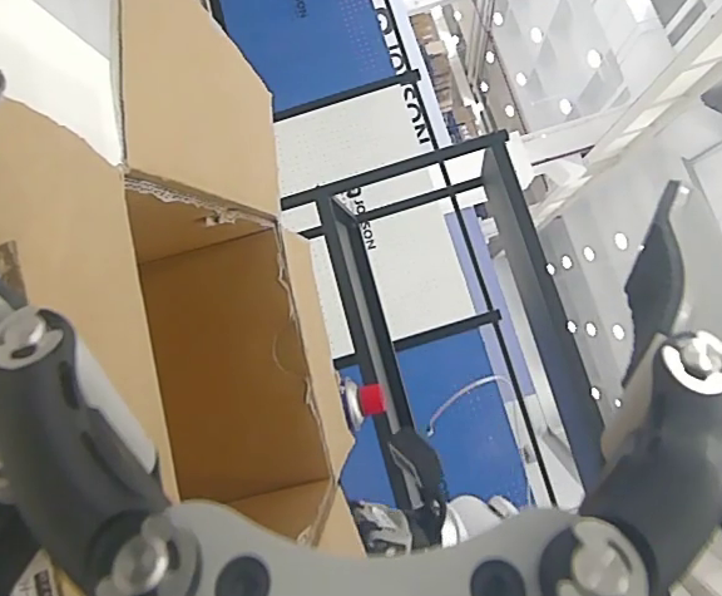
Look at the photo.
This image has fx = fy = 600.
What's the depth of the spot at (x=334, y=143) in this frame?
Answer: 3.16 metres
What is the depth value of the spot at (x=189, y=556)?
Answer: 0.07 metres
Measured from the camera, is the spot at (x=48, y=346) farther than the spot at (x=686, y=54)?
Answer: no
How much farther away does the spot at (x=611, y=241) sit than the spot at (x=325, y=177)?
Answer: 2.83 metres
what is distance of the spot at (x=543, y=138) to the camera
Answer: 5.65 metres
